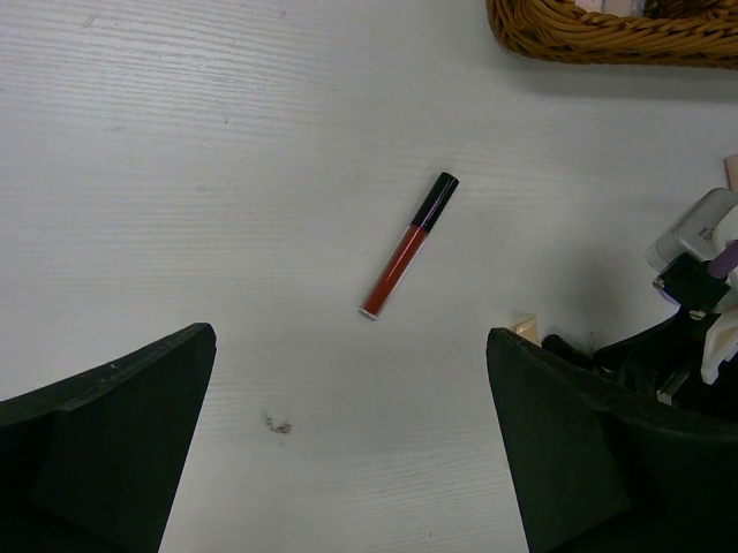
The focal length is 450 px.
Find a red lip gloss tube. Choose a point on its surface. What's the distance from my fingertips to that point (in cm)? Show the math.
Where the fingertips would meet: pixel (347, 335), depth ≈ 14.9 cm
Red lip gloss tube: pixel (446, 183), depth ≈ 28.0 cm
Forward = object depth − fingertip depth = 28.0 − 14.9 = 13.1 cm
Right of the fingertips ≈ 5.7 cm
Down from the fingertips ≈ -7.9 cm
Straight-line distance = √(forward² + right² + down²) = √(13.1² + 5.7² + (-7.9)²) = 16.3 cm
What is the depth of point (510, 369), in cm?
12.5
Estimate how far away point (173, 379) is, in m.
0.119
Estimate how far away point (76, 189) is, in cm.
24.5
